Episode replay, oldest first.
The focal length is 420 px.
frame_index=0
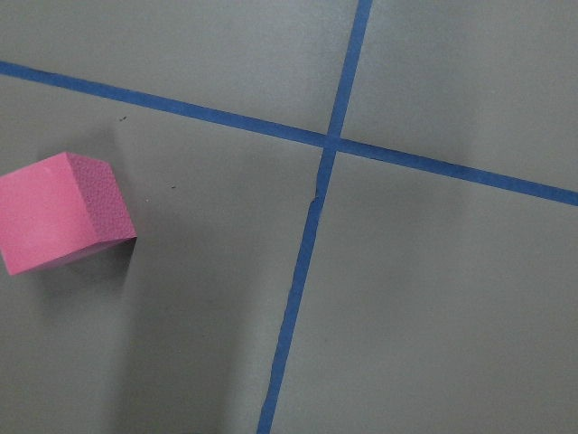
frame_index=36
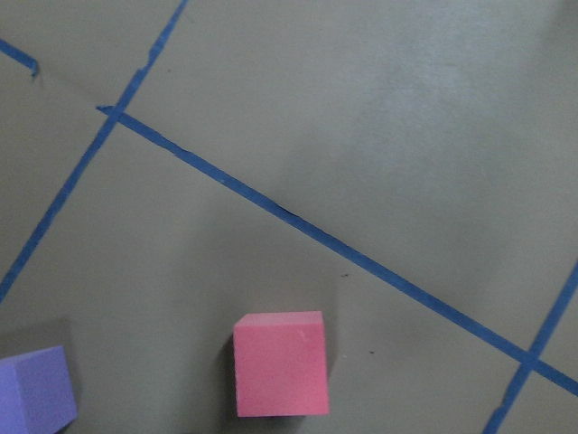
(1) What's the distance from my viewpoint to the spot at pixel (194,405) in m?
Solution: Maybe 0.340 m.
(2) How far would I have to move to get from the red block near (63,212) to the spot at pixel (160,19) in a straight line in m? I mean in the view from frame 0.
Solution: About 0.162 m.
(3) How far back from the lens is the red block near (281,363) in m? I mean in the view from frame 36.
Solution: Looks like 0.283 m.
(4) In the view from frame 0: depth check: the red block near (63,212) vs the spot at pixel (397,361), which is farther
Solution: It would be the spot at pixel (397,361).
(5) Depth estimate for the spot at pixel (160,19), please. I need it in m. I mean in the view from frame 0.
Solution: Estimated at 0.315 m.
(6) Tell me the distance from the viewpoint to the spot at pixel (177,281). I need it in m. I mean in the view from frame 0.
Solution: Its depth is about 0.316 m.
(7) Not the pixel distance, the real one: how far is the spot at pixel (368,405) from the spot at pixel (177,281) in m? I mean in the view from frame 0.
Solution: It comes to 0.172 m.
